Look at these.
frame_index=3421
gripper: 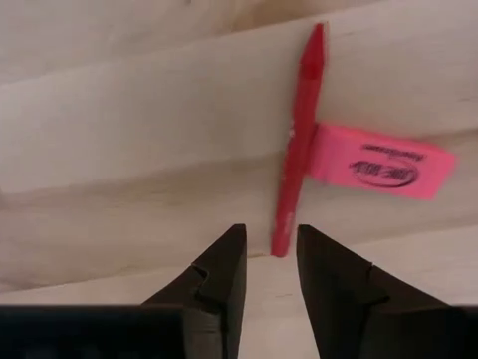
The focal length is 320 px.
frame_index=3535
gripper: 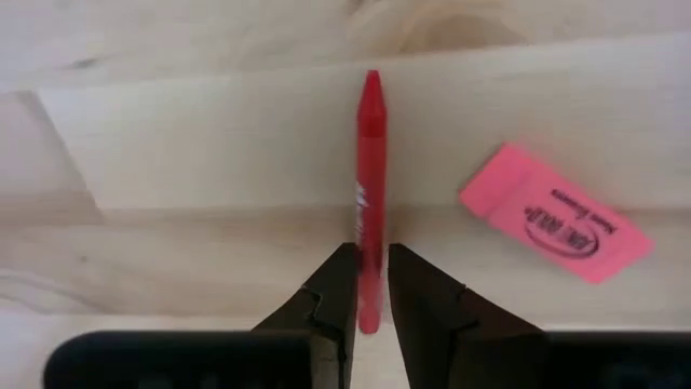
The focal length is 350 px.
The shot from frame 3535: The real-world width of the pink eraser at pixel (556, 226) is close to 0.020 m.
